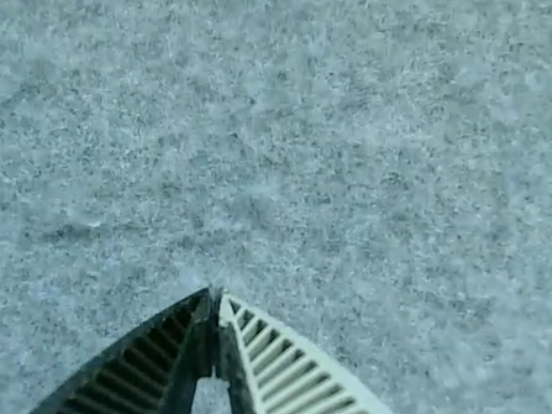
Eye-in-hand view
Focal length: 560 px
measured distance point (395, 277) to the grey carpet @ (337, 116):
5 cm
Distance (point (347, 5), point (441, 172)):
6 cm
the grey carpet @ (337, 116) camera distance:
17 cm
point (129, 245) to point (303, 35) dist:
8 cm
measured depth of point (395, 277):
16 cm
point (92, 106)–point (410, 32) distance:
10 cm
